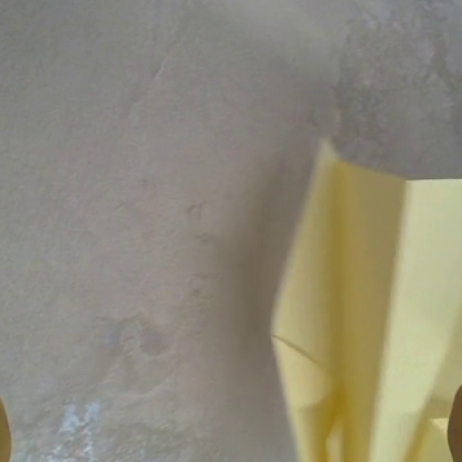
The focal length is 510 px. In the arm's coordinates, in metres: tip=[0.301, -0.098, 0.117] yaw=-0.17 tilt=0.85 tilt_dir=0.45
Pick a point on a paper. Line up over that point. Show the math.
Paper: at (422, 286)
Spot straight below the gripper: (15, 325)
Offset right in the picture ~ 0.118 m
Offset up in the picture ~ 0.012 m
Picture right, in the arm's axes = (cos(yaw), sin(yaw)) = (cos(-0.17), sin(-0.17)) = (0.986, -0.169)
Picture up, in the arm's axes = (-sin(yaw), cos(yaw)) = (0.169, 0.986)
Move = offset right * picture right + offset up * picture up = 0.118 * (0.986, -0.169) + 0.012 * (0.169, 0.986) = (0.118, -0.008) m
New position = tip + move = (0.301, -0.098) + (0.118, -0.008) = (0.419, -0.106) m
Length of the move = sqrt(0.118**2 + (-0.008)**2) = 0.118 m
Lined up already (within 0.02 m)? 0.118 >= 0.02, so no
